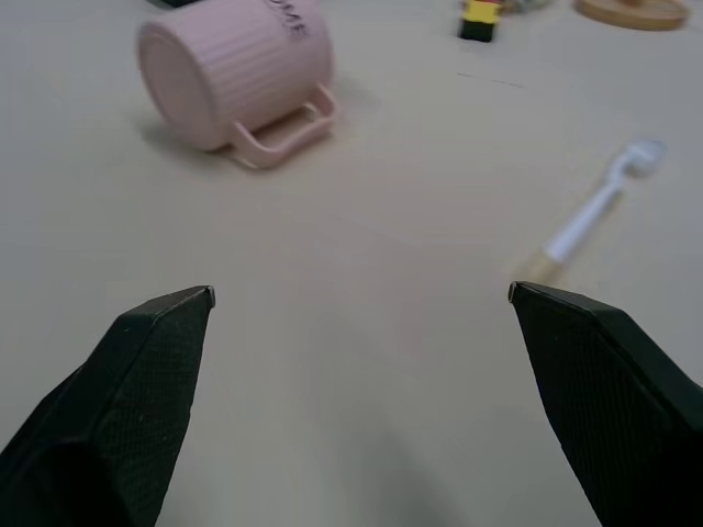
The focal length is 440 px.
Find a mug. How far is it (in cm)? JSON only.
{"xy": [236, 71], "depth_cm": 23.0}
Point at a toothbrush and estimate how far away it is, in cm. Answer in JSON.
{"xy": [594, 211], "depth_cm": 24.3}
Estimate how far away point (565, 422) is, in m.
0.079
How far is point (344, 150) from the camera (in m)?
0.283
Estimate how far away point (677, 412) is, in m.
0.056
